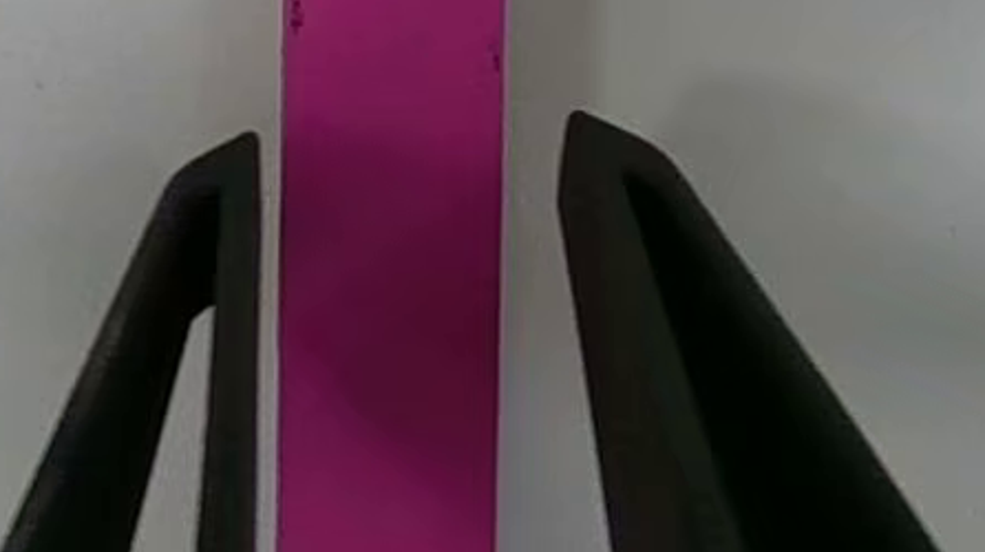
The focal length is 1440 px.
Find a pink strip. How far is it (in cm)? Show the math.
Pixel: (389, 118)
Edges: (284, 100), (502, 104)
Apparent span = sqrt((502 - 284)^2 + (104 - 100)^2) = 218 px
Real span ≈ 1.9 cm
Depth = focal length * real span / apparent span = 1440 * 1.9 / 218 = 12.6 cm
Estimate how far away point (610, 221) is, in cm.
11.2
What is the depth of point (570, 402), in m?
0.135
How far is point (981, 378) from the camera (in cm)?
13.0
